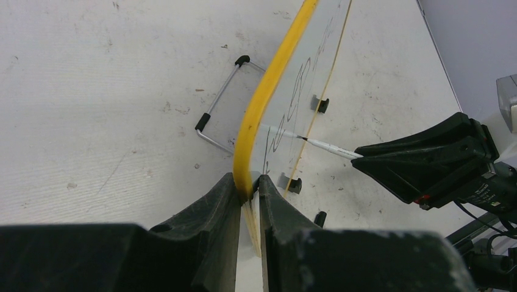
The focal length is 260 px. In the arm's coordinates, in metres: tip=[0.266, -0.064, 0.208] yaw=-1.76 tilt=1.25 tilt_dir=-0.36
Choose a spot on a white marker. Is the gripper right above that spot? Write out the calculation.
White marker: pixel (350, 155)
Going straight down, the gripper lands at: (177, 209)
Offset right in the image ≈ 0.186 m
Offset up in the image ≈ 0.068 m
Image right, in the arm's axes = (cos(yaw), sin(yaw)) = (cos(-1.76), sin(-1.76)) = (-0.188, -0.982)
Image up, in the arm's axes = (-sin(yaw), cos(yaw)) = (0.982, -0.188)
Move = offset right × image right + offset up × image up = 0.186 × (-0.188, -0.982) + 0.068 × (0.982, -0.188) = (0.032, -0.195) m
Target = tip + move = (0.266, -0.064) + (0.032, -0.195) = (0.298, -0.259) m
Length of the move = √(0.032² + (-0.195)²) = 0.198 m
Lined up (within 0.02 m)? 0.198 ≥ 0.02, so no
